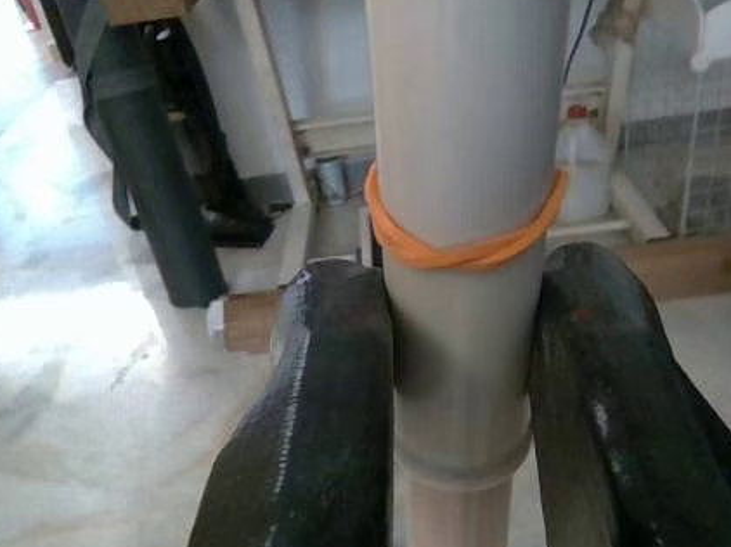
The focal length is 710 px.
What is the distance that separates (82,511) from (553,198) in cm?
110.5

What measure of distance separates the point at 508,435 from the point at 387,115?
52 mm

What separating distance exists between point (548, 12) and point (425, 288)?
3.3 centimetres

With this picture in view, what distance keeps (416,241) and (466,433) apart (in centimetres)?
3.4

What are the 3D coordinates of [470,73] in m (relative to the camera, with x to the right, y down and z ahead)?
(0.010, -0.019, 0.066)

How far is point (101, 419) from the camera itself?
3.906ft

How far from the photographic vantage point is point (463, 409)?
0.095 metres

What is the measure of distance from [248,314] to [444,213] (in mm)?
1182

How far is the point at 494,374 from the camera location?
0.091 meters

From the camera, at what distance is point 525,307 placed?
8.6cm

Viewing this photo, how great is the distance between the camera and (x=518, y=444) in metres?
0.105

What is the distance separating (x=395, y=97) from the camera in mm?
71

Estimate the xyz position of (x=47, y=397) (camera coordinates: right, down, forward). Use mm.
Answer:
(-549, 214, 1264)

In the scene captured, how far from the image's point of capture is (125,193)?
1352mm

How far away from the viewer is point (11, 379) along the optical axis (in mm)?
1319

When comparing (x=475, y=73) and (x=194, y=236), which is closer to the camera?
(x=475, y=73)

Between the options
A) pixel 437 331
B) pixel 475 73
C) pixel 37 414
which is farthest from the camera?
pixel 37 414

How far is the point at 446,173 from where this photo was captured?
7.2 cm

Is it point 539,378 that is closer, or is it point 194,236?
point 539,378

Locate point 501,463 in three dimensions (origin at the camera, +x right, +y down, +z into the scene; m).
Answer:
(0.020, 0.028, 0.106)

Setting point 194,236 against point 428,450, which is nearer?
point 428,450

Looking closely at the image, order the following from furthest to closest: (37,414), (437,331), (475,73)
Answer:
1. (37,414)
2. (437,331)
3. (475,73)

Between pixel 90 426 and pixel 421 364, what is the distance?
3.953 ft
